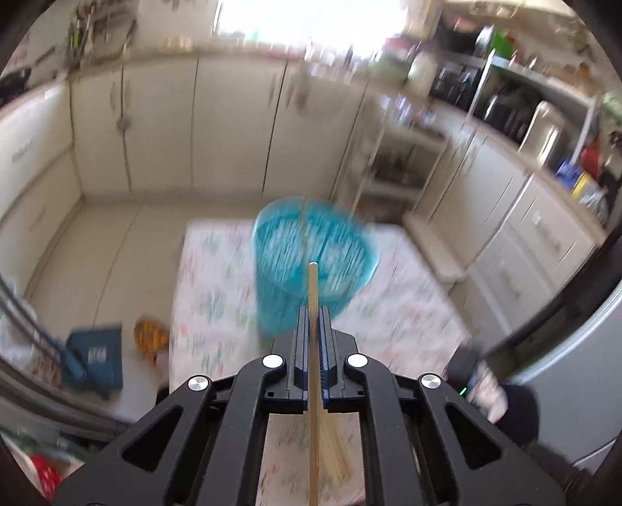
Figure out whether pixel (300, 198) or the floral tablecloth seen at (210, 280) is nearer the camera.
The floral tablecloth seen at (210, 280).

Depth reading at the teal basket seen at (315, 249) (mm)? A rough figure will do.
Roughly 321 mm.

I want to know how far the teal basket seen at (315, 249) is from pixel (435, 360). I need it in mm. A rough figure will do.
Roughly 284 mm.

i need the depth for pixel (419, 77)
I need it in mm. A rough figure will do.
Roughly 885 mm.

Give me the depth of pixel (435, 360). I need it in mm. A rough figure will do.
Roughly 342 mm.

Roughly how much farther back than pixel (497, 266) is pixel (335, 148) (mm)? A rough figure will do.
Roughly 395 mm.

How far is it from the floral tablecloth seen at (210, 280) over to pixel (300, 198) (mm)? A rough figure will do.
Roughly 980 mm.

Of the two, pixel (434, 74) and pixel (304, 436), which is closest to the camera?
Pixel (304, 436).

